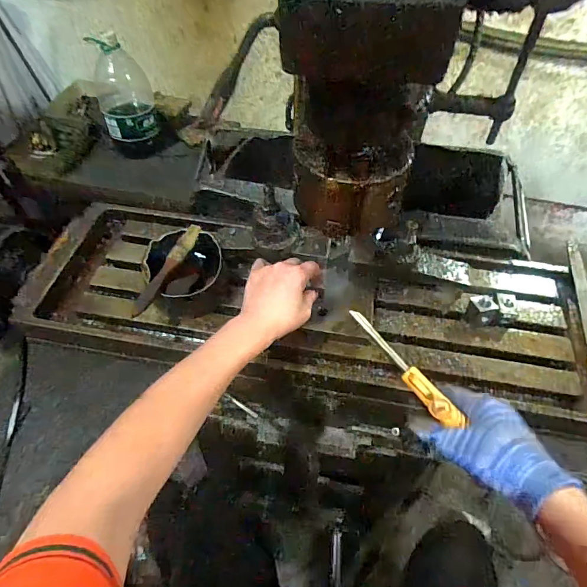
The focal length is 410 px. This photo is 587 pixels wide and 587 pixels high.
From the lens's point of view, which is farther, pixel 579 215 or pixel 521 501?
pixel 579 215

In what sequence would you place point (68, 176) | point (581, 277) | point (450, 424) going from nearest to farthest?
point (450, 424) → point (581, 277) → point (68, 176)

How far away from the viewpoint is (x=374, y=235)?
0.544 meters

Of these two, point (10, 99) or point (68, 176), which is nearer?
point (68, 176)

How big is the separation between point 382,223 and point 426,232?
0.415 feet

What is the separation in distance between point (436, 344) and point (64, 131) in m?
1.666

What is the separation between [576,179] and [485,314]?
1461mm

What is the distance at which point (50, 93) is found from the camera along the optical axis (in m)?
1.877

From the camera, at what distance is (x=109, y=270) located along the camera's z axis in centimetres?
61.9

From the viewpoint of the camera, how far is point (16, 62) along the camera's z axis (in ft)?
5.698

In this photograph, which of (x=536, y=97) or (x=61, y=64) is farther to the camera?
(x=61, y=64)

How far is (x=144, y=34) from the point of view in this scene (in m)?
1.516

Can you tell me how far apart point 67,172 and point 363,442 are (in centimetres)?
130.9

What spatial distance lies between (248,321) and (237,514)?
0.353 m

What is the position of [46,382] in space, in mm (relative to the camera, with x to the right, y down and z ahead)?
(-867, 312, 1432)

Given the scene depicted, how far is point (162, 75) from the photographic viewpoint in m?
1.582

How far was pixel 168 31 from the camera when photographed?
1.505m

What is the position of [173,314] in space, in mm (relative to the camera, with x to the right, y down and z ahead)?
(-156, 27, 531)

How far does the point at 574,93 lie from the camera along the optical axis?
136.6 cm

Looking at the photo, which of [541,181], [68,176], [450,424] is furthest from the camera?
[541,181]

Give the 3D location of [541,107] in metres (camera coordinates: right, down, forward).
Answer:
(0.863, -0.647, 1.419)

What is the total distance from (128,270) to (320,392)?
0.353 meters

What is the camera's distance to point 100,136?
170.2 cm
